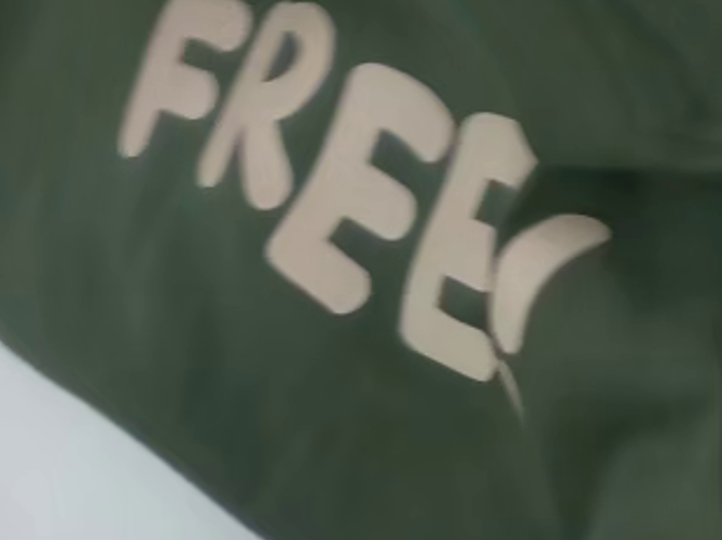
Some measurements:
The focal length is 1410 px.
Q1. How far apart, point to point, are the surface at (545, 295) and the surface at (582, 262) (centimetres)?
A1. It comes to 1.0 cm.

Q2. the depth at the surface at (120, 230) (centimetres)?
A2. Somewhere near 36.8 cm.

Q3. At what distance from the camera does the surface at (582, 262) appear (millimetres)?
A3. About 274 mm.

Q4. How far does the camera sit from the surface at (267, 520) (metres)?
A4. The camera is 0.322 m from the surface at (267, 520).

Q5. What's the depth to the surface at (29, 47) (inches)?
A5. It's 16.3 in away.

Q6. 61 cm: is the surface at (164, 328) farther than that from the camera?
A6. No

